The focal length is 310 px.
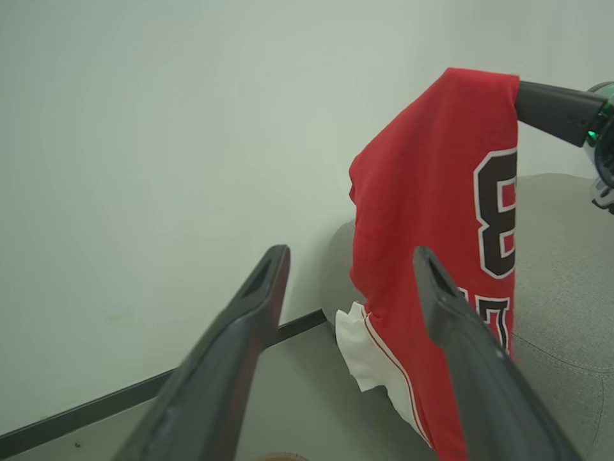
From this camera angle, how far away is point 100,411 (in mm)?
587

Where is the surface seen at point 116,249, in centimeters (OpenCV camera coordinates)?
(-29.5, 3.0, 51.3)

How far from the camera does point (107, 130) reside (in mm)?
449

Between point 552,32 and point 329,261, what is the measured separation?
38.96 inches

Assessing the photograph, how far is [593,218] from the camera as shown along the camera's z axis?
0.605m

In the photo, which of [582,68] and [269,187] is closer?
[269,187]

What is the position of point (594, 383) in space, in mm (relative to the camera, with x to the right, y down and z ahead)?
(324, 173, 290)

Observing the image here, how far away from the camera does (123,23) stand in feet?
1.346

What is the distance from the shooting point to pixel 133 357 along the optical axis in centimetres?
60.0

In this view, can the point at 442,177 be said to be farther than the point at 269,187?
No

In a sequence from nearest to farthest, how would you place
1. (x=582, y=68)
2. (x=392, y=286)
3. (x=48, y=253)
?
(x=392, y=286) < (x=48, y=253) < (x=582, y=68)

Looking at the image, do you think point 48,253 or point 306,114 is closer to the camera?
point 48,253

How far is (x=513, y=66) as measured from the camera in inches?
31.81

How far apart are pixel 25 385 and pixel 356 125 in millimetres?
742

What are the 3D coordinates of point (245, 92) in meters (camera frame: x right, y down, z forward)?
(-0.096, -0.220, 0.513)

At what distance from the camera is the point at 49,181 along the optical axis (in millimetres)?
440

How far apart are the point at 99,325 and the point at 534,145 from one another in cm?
127.3

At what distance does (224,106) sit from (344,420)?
1.973 feet

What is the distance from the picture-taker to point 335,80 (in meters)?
0.579

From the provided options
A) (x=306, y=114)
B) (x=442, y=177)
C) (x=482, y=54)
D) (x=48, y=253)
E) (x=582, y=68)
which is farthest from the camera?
(x=582, y=68)

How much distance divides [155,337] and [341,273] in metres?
0.373

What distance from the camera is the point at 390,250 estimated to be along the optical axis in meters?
0.242

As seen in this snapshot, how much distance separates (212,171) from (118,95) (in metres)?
0.158
